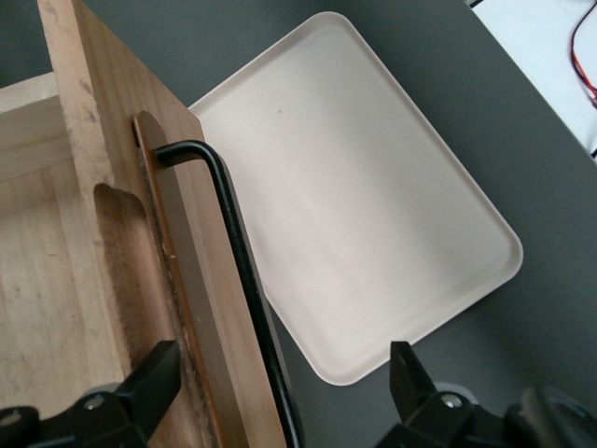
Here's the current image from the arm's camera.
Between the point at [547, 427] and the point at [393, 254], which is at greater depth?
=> point at [393, 254]
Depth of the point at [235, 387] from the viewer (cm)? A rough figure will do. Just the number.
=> 18
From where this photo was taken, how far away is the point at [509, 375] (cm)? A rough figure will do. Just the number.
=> 39
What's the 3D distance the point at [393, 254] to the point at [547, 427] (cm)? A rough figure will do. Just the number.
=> 34
